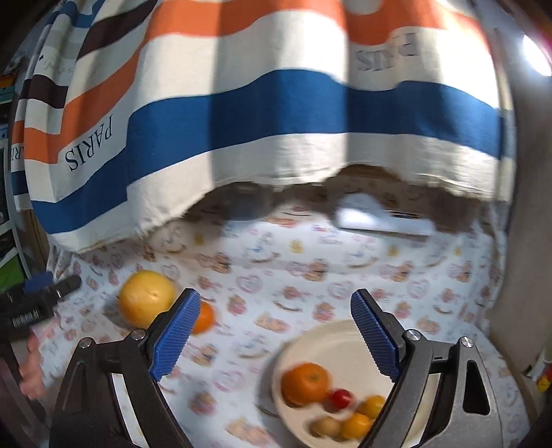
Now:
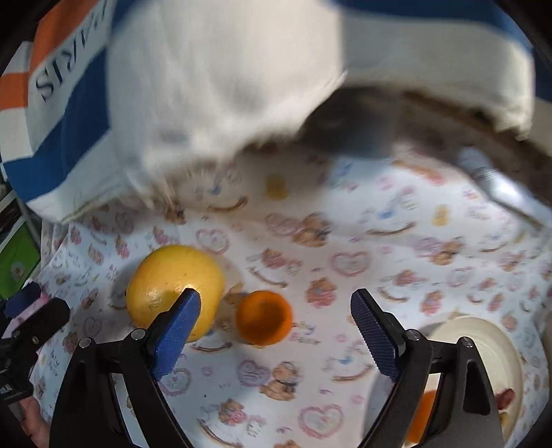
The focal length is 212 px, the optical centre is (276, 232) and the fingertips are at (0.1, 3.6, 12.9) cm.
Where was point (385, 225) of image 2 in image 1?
[259, 256]
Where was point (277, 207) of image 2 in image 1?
[200, 250]
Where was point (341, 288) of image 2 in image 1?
[248, 302]
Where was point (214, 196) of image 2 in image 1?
[169, 244]
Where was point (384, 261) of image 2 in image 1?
[270, 280]
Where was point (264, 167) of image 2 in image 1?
[192, 228]
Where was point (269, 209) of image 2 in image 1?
[197, 251]
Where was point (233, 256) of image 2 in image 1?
[182, 281]
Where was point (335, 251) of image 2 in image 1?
[237, 275]
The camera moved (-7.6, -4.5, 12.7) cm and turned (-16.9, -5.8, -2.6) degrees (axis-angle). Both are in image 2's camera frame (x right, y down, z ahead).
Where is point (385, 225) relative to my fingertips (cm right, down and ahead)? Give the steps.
In image 1: (259, 256)
Lens distortion: too large to triangulate
Estimated depth ≈ 14.6 cm
Right of the camera ≈ 8.3 cm
Down from the camera ≈ -0.6 cm
Offset = (right, down, depth) - fingertips = (8.3, -0.6, 14.6) - (0.1, 3.6, 12.9) = (8.2, -4.2, 1.7) cm
If I closed now, would that point be between the fingertips? no
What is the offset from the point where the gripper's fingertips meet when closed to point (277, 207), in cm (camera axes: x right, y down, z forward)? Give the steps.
In image 1: (200, 250)
Lens distortion: too large to triangulate
Estimated depth ≈ 15.9 cm
Right of the camera = (x - centre x) · depth / focal length = (277 - 276) · 15.9 / 212 = 0.1 cm
Down from the camera = (y - centre y) · depth / focal length = (207 - 232) · 15.9 / 212 = -1.9 cm
Offset = (right, down, depth) - fingertips = (0.1, -1.9, 15.9) - (0.1, 3.6, 12.9) = (0.0, -5.5, 3.0) cm
If I closed now, would that point be between the fingertips? no
